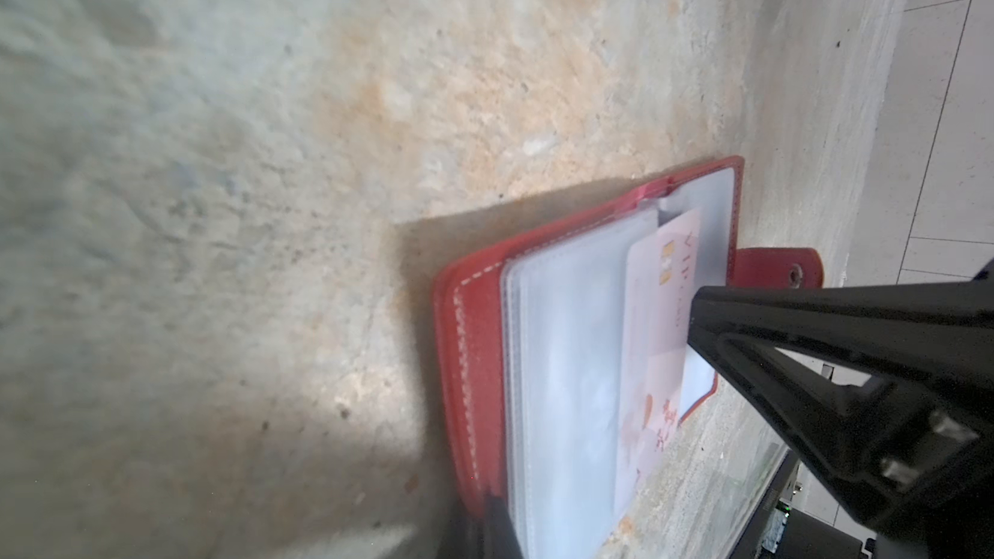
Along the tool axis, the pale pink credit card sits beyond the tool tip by 0.05 metres.
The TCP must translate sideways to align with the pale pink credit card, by 0.06 metres right.
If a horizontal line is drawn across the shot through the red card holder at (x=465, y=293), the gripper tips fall below it.
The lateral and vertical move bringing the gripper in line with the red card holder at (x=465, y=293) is 0.00 metres left and 0.05 metres up.
